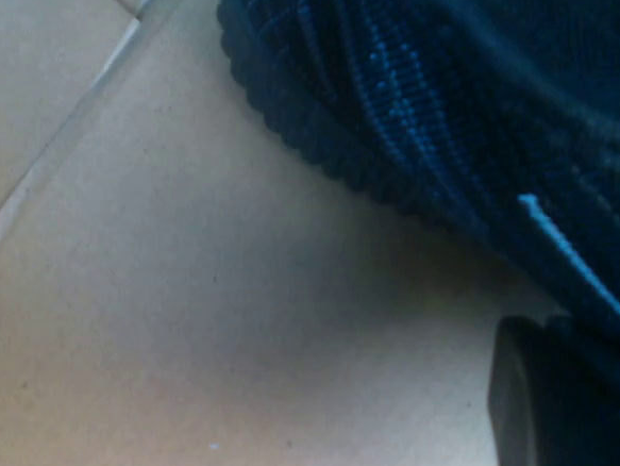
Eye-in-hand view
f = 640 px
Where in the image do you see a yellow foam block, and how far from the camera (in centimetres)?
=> no yellow foam block in view
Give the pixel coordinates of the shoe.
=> (443, 106)
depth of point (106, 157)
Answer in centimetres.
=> 17.2
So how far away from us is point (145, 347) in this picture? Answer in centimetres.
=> 16.5
